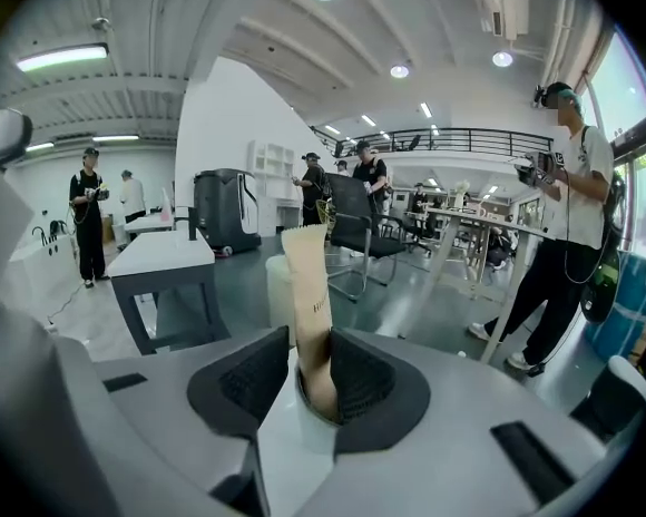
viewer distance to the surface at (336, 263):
2.07 m
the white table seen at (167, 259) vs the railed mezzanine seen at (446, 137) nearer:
the white table
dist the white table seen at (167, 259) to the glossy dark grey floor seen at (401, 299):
1.58 m
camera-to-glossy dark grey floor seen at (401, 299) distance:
1.39 m
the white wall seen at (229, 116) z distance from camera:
2.10 m
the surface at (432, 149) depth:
3.93 m
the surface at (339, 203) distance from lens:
1.30 m
